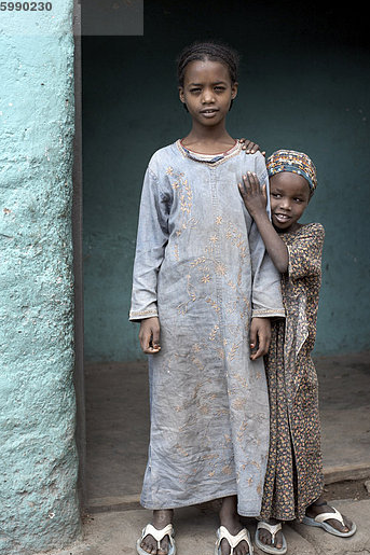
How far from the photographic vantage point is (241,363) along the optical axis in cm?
242

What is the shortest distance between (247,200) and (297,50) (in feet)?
10.2

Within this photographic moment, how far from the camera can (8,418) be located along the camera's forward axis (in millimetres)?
2411

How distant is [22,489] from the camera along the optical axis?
8.02 feet

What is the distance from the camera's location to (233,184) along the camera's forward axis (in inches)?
95.2

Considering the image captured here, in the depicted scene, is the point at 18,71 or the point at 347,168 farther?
the point at 347,168

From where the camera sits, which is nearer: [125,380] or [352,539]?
[352,539]

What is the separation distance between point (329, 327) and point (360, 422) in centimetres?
156

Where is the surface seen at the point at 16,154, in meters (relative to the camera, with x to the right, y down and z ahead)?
(-0.55, -0.40, 2.36)

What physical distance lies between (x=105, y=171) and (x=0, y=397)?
2786mm

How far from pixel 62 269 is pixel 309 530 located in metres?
1.33

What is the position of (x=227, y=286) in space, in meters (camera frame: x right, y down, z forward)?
(0.14, 0.03, 2.42)

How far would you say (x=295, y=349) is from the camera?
2490 millimetres

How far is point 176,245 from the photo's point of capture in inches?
95.4

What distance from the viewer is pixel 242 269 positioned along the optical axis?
2.43 meters

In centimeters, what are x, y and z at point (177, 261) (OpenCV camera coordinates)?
(-3, -5, 242)

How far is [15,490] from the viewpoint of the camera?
96.0 inches

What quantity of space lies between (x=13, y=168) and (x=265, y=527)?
1.52 metres

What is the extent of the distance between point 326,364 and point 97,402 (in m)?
1.74

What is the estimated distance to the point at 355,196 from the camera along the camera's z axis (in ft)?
17.5

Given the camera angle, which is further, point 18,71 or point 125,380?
point 125,380
